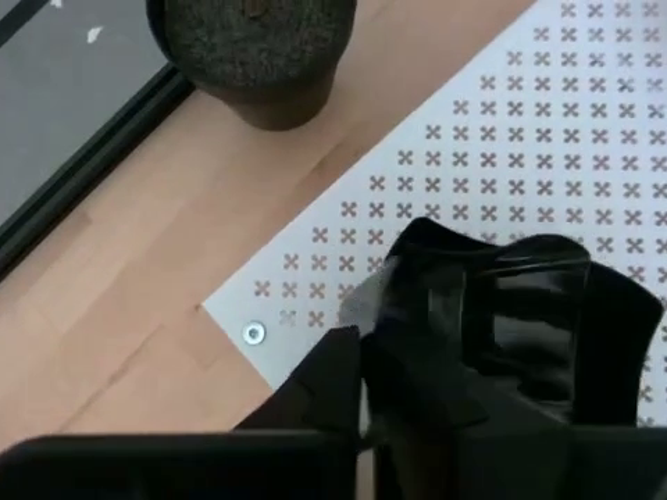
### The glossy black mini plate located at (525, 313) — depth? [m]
It's roughly 0.140 meters from the lens.

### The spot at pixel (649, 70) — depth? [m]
It's roughly 0.190 meters from the lens.

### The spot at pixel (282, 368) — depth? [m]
It's roughly 0.178 meters from the lens.

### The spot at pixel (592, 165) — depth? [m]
It's roughly 0.185 meters from the lens.

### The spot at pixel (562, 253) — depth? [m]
It's roughly 0.144 meters from the lens.

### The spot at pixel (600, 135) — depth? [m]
It's roughly 0.187 meters from the lens.

